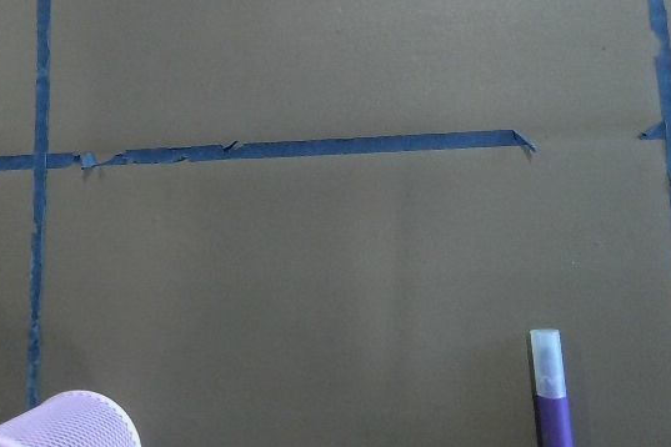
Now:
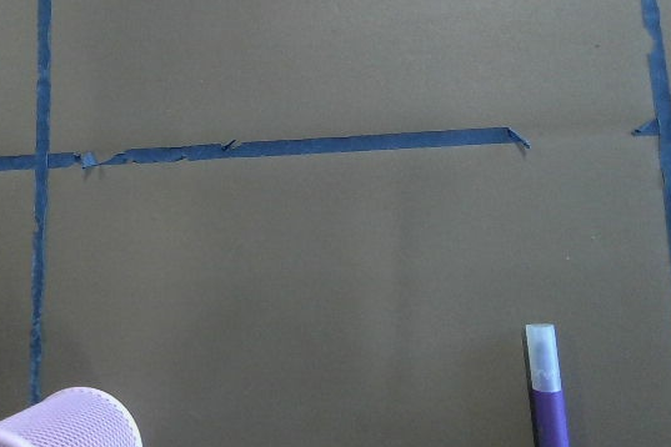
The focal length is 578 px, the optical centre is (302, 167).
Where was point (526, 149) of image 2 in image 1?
[532, 152]
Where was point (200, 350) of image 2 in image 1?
[200, 353]
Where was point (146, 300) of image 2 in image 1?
[146, 302]
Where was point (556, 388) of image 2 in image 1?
[561, 394]
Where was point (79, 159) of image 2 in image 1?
[78, 159]
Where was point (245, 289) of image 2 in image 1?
[246, 292]
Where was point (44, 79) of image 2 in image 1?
[43, 78]
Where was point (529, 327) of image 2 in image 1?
[534, 333]
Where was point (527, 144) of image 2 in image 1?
[533, 147]
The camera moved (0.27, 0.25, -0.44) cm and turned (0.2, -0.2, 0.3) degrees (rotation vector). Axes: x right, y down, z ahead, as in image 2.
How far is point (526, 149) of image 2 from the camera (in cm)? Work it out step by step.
Same point in image 1: (532, 152)
Lens distortion: small
With the camera's turn undone = (532, 152) rotated by (-0.2, 0.2, -0.3) degrees = (534, 153)
Parallax in x = 534 - 526 = 8 px, too small to triangulate
Depth by eye ≈ 35.3 cm
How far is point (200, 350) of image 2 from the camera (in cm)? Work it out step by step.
Same point in image 1: (200, 353)
Lens distortion: small
With the camera's turn undone = (200, 353) rotated by (-0.2, 0.2, -0.3) degrees = (203, 356)
Parallax in y = 356 - 350 = 6 px, too small to triangulate
Depth by eye ≈ 36.3 cm
